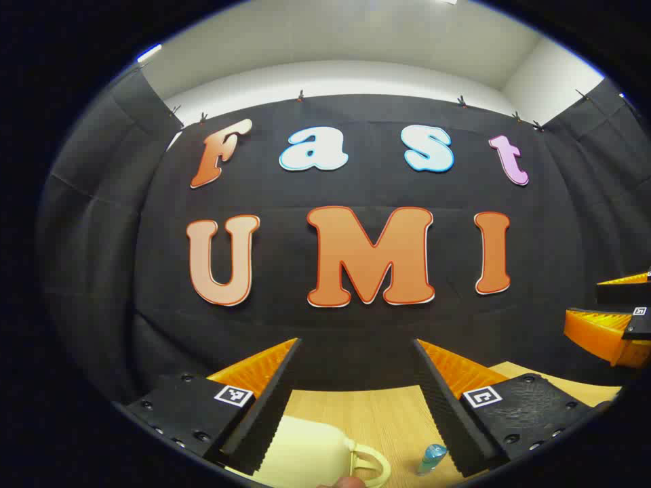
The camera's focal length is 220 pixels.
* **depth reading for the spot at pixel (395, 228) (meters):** 0.573
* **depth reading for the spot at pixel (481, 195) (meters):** 0.551
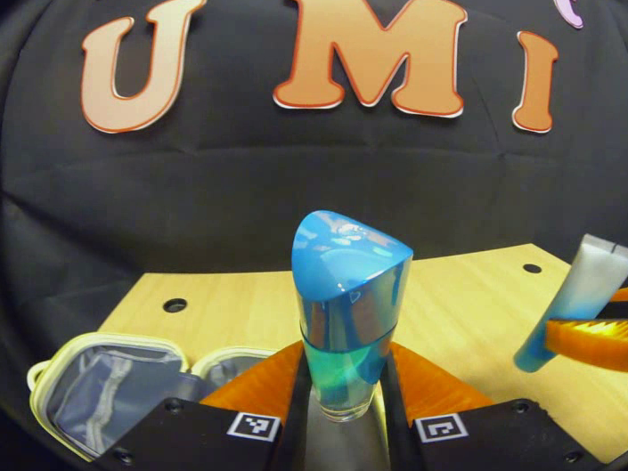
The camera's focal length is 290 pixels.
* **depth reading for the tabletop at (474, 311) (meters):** 0.473
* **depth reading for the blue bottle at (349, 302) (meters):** 0.077
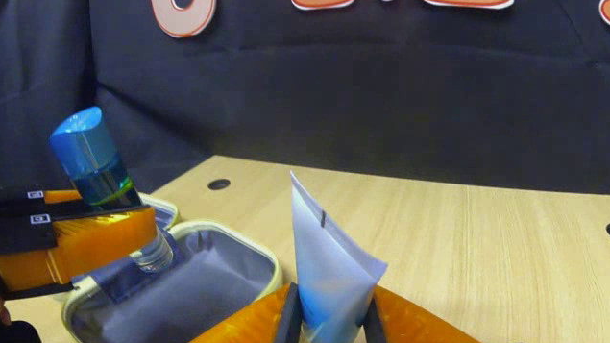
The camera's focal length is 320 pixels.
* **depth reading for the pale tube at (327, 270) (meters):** 0.112
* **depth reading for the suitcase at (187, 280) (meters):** 0.395
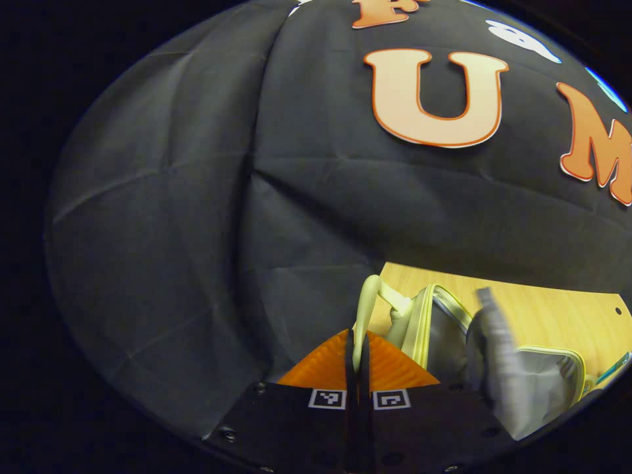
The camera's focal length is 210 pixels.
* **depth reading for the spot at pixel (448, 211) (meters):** 0.439
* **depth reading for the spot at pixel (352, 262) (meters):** 0.677
